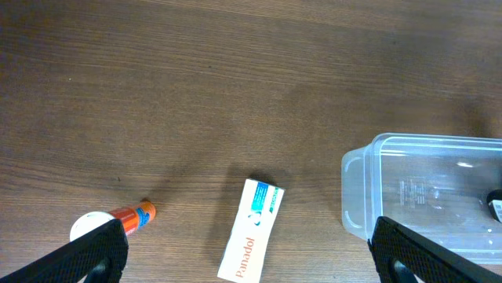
[request] How much more must the gripper move forward for its fingers to be level with the white cap seen at (92,219)?
[reply] 0.075 meters
[request] Could you tell me how far to the left or right the white cap seen at (92,219) is from the fingers?
[reply] left 0.120 meters
